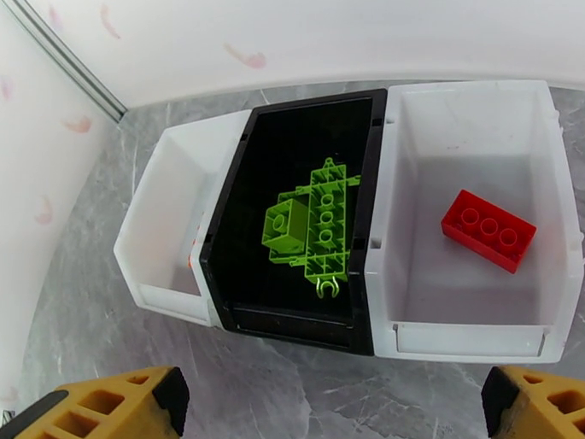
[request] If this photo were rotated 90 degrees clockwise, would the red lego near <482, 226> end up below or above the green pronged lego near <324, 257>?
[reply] Below.
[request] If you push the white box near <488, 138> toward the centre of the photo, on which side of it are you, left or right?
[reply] Right.
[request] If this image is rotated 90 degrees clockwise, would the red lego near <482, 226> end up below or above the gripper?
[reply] Below.
